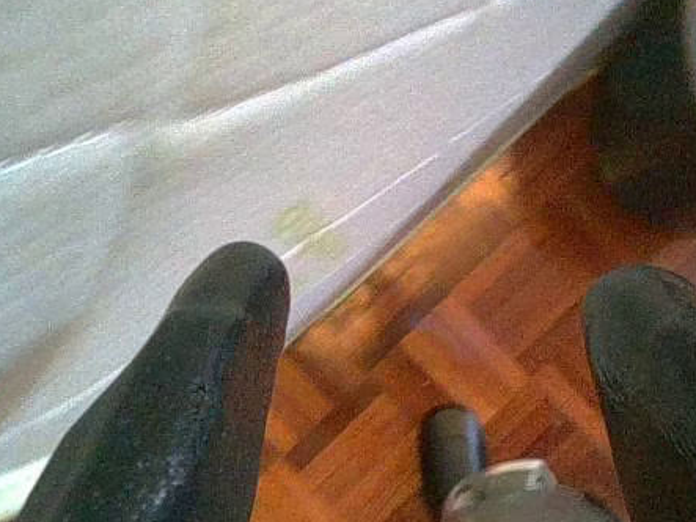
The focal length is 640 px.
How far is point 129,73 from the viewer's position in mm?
102

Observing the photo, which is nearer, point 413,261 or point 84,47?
point 84,47

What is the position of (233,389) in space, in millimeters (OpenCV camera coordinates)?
(-13, 14, 72)

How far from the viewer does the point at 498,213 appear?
64.1cm

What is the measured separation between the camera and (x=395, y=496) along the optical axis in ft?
2.056

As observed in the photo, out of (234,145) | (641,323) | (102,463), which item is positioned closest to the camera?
(102,463)

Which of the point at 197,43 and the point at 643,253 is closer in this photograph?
the point at 197,43

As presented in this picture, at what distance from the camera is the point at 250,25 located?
11.7cm

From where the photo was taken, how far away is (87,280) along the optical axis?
0.144m

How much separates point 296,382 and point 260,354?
560 mm

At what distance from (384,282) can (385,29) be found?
48.8cm

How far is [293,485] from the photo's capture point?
62.8 cm

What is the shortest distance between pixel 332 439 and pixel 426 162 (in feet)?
1.225

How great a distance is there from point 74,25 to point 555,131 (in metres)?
0.616

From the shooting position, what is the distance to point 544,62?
1.172 ft

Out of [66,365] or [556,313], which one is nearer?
[66,365]

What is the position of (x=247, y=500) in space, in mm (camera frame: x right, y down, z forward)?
(-13, 31, 82)

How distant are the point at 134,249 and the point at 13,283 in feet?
0.097

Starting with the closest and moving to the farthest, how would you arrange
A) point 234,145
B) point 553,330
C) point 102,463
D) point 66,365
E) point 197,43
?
point 102,463 → point 197,43 → point 234,145 → point 66,365 → point 553,330

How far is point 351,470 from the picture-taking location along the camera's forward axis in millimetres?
629

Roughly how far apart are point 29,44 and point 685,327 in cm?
9.0

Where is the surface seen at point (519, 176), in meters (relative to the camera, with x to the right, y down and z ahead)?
(0.175, -0.086, 0.642)

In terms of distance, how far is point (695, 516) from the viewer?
0.221ft
